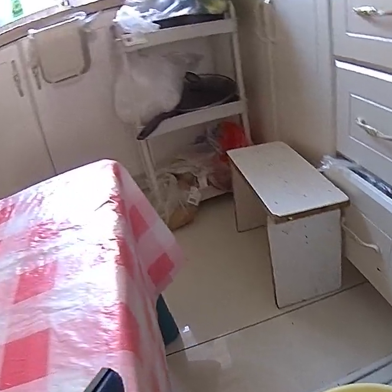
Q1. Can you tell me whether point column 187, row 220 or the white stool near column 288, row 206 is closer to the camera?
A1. white stool near column 288, row 206

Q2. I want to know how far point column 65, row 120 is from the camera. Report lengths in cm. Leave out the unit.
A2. 126.1

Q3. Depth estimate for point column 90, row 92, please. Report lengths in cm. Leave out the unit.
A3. 123.7

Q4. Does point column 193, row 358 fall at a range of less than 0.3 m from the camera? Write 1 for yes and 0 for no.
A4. 0

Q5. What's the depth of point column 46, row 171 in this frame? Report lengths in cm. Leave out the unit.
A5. 133.0

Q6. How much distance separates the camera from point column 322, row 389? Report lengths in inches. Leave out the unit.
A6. 23.4

